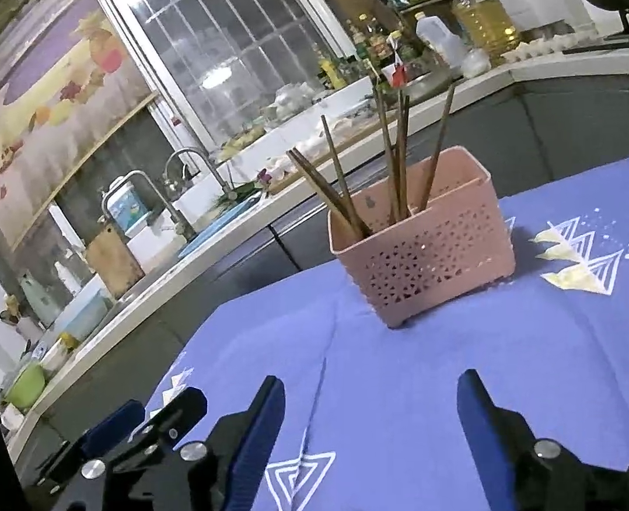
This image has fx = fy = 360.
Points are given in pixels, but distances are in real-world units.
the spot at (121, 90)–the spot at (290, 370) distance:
1.4 m
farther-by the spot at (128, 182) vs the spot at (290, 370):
0.9 m
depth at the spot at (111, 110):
1.2 m
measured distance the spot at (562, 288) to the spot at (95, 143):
1.6 m
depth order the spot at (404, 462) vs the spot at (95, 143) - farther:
The spot at (95, 143)
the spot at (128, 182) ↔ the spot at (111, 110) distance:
0.3 m
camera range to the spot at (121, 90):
1.2 m
